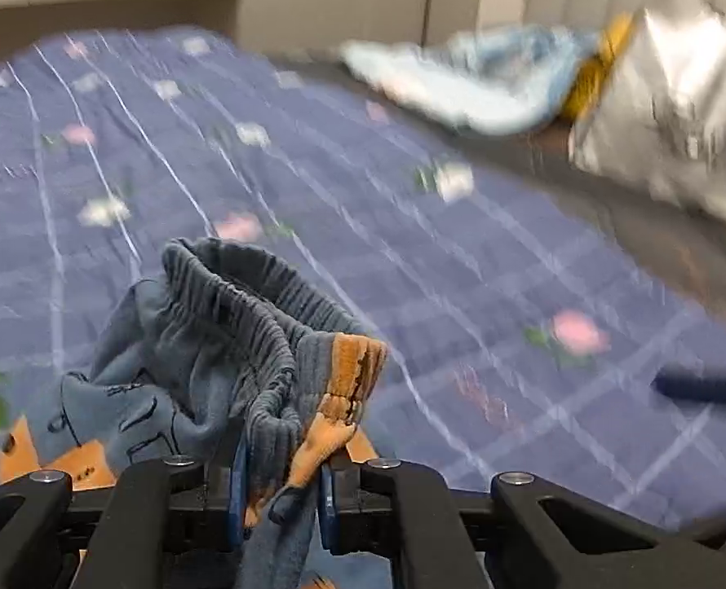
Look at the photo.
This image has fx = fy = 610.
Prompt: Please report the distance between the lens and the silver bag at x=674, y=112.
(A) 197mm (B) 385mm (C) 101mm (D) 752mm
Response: D

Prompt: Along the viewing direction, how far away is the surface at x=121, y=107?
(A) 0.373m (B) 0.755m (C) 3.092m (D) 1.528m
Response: B

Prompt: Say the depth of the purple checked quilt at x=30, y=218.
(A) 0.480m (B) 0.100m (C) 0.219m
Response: A

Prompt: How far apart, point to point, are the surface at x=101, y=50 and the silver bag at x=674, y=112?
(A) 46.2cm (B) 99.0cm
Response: B

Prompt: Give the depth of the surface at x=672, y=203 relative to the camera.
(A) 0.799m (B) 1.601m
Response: A

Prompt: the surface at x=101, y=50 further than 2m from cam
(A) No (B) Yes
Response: A

